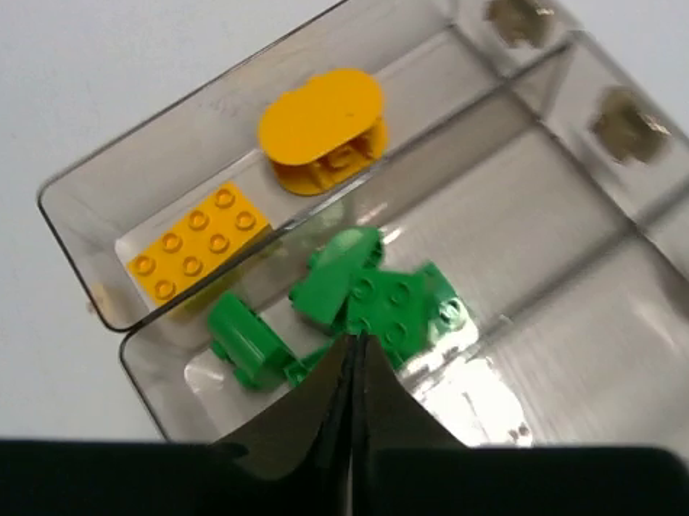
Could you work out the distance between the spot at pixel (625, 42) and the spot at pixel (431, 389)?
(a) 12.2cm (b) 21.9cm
b
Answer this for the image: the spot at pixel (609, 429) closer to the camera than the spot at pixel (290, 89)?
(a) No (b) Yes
b
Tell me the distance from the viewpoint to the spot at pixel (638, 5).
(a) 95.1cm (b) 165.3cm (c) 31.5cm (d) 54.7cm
c
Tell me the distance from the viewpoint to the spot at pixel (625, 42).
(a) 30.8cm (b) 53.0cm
a
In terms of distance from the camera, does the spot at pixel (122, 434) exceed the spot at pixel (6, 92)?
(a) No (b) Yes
a
